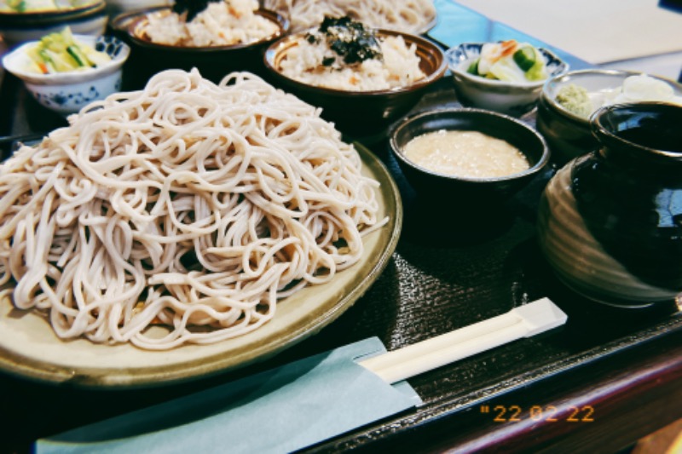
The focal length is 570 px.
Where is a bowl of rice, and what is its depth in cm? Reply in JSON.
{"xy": [356, 71], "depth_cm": 40.1}
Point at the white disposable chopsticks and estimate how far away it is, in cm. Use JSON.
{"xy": [466, 341], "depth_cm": 27.9}
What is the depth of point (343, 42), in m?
0.41
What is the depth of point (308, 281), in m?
0.28
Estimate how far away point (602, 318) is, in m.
0.29
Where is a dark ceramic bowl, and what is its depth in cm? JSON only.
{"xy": [361, 102], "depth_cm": 37.5}
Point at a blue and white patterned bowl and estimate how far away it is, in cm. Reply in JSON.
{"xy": [494, 88], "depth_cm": 41.3}
